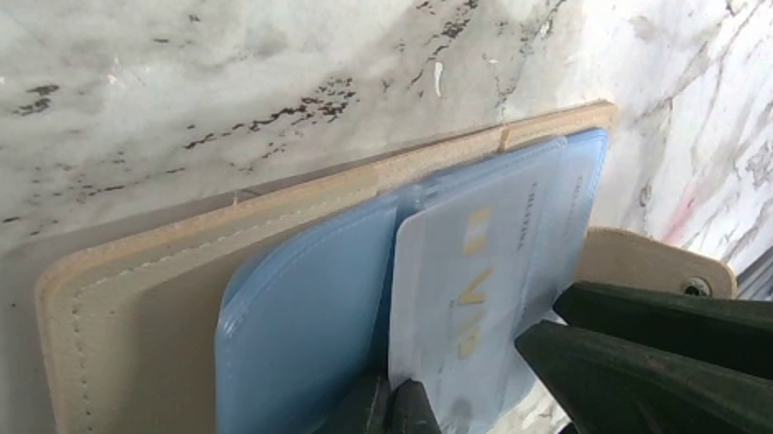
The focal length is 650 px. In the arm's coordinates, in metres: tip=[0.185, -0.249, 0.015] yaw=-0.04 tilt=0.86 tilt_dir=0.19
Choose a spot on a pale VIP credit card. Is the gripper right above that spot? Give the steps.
Pale VIP credit card: at (476, 291)
Spot straight below the gripper: (366, 382)
Gap right in the image ≈ 0.030 m
Gap up in the image ≈ 0.013 m
Image right, in the arm's axes = (cos(yaw), sin(yaw)) = (cos(-0.04), sin(-0.04)) = (0.999, -0.040)
Image up, in the arm's axes = (-sin(yaw), cos(yaw)) = (0.040, 0.999)
Move = gap right × image right + gap up × image up = 0.030 × (0.999, -0.040) + 0.013 × (0.040, 0.999) = (0.030, 0.012) m
New position = tip + move = (0.185, -0.249) + (0.030, 0.012) = (0.215, -0.237) m
Length of the move = √(0.030² + 0.012²) = 0.032 m
Lined up (within 0.02 m)? 0.032 ≥ 0.02, so no
